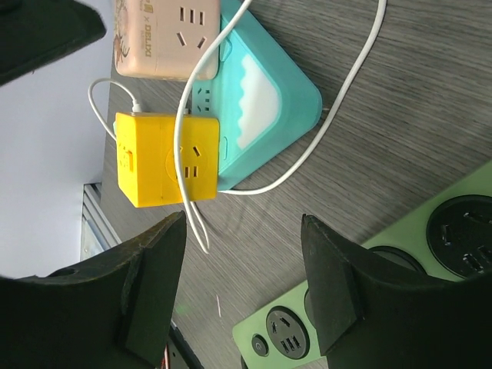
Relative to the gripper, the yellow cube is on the left.
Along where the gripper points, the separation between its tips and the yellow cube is four centimetres.
